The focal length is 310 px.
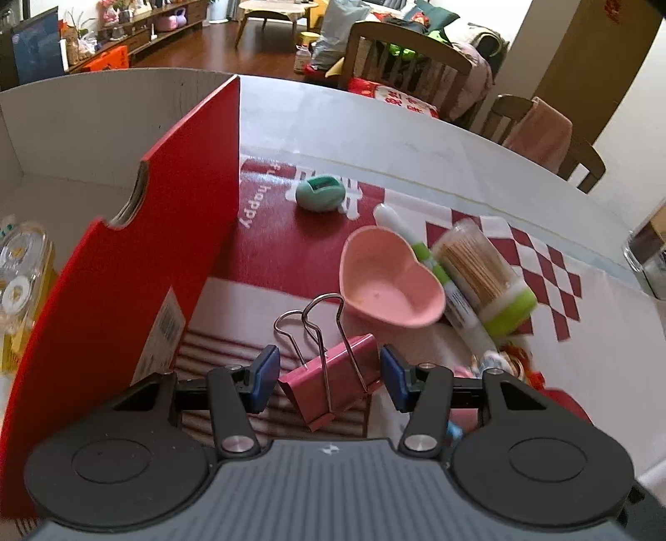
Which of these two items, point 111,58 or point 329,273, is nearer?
point 329,273

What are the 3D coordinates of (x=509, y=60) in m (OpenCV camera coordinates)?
(1.078, -1.297, 1.288)

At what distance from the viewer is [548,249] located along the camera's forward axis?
28.0cm

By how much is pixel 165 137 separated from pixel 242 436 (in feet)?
0.340

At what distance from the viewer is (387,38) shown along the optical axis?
84.1 cm

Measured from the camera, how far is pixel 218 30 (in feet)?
9.085

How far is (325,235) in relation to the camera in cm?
22.7

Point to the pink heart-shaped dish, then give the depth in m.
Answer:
(389, 283), 0.213 m

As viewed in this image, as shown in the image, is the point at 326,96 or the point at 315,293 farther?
the point at 326,96

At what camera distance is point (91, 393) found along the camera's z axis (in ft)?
0.248

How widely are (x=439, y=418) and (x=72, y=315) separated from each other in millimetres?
103

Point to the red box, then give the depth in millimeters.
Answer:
(125, 266), 90 millimeters

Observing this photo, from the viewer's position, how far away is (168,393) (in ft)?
0.259

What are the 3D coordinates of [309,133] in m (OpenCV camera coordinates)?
(-0.021, -0.153, 0.305)

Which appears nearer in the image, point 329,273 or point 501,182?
point 329,273

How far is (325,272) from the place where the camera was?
20.9cm

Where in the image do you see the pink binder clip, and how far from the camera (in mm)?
(333, 383), 140 mm

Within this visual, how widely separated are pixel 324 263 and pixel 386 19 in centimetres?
242.2

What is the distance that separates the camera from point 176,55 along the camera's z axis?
213.2cm

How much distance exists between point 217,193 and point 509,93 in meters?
2.087
